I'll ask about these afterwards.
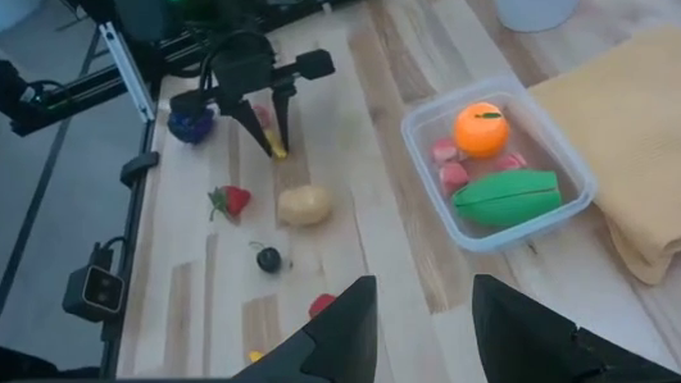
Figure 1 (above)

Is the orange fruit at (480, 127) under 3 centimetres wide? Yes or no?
no
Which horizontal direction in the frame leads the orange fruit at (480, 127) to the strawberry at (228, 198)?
left
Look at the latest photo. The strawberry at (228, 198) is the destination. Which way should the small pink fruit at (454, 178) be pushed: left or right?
left
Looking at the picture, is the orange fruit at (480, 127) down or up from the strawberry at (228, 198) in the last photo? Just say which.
up
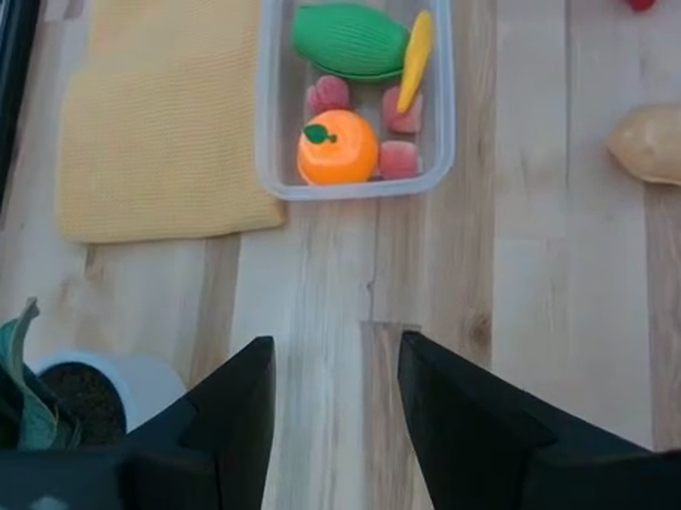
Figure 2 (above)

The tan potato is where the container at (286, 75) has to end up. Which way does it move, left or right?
right
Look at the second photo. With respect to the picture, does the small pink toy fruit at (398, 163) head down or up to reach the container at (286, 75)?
up
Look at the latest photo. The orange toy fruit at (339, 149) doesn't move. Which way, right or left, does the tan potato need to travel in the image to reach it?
left
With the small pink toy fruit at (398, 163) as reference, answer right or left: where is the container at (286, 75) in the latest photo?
left
